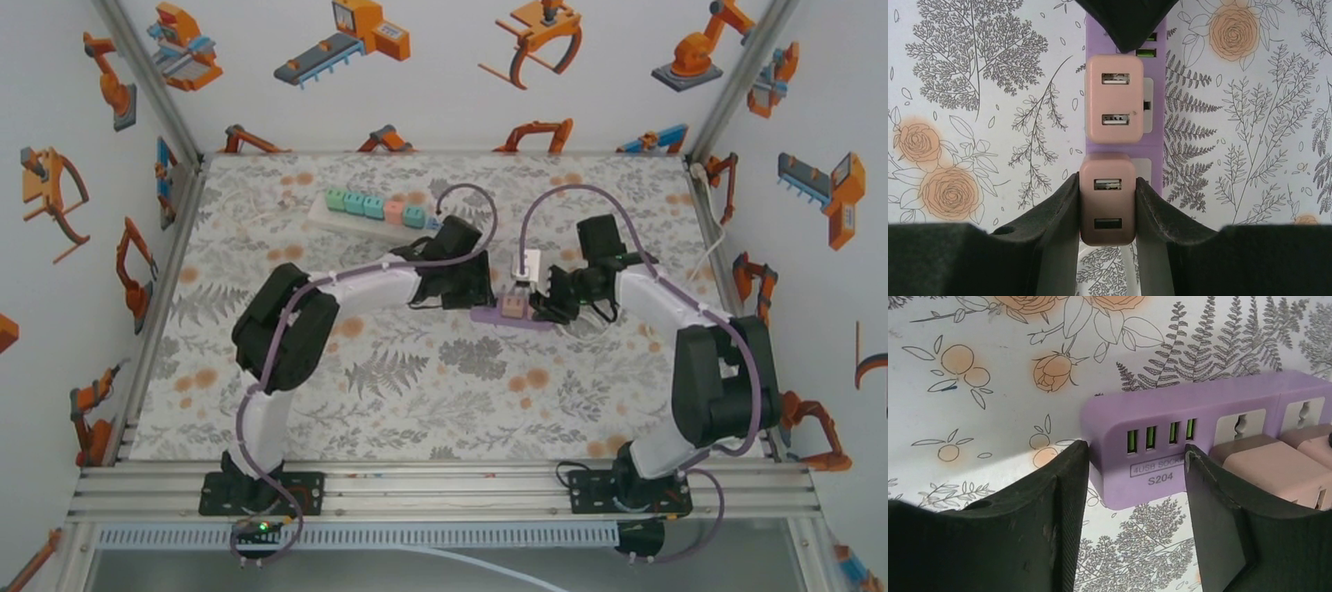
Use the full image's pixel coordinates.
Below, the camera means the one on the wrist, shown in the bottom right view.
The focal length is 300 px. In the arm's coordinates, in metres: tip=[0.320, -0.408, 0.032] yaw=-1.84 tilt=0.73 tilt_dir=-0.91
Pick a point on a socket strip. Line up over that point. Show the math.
Socket strip: at (1120, 410)
Going straight down, the gripper lands at: (1135, 448)
Gap right in the picture ≈ -0.008 m
Gap up in the picture ≈ 0.021 m
Picture right, in the arm's axes = (cos(yaw), sin(yaw)) = (cos(-1.84), sin(-1.84)) = (-0.266, -0.964)
Picture up, in the arm's axes = (-sin(yaw), cos(yaw)) = (0.964, -0.266)
Move = gap right × picture right + gap up × picture up = -0.008 × (-0.266, -0.964) + 0.021 × (0.964, -0.266) = (0.022, 0.002) m
New position = tip + move = (0.320, -0.408) + (0.022, 0.002) = (0.342, -0.406) m
Length of the move = √(0.022² + 0.002²) = 0.022 m
Lined up to begin with (within 0.02 m)? 0.022 ≥ 0.02, so no
